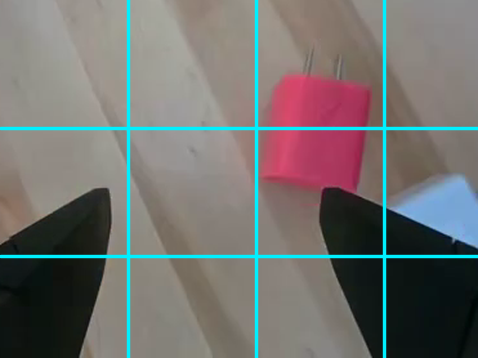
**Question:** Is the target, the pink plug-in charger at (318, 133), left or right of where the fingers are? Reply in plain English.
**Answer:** With the gripper as reference, the pink plug-in charger at (318, 133) sits to the right.

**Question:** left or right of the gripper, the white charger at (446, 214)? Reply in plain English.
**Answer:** In the photo, the white charger at (446, 214) is found to the right of the gripper.

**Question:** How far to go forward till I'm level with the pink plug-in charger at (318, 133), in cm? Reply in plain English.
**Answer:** The pink plug-in charger at (318, 133) lies ahead of the gripper tips, along the gripper axis, by 3.9 cm.

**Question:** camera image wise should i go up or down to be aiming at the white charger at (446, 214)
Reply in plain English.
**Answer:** In the wrist camera frame, the gripper points at the white charger at (446, 214) by going down.

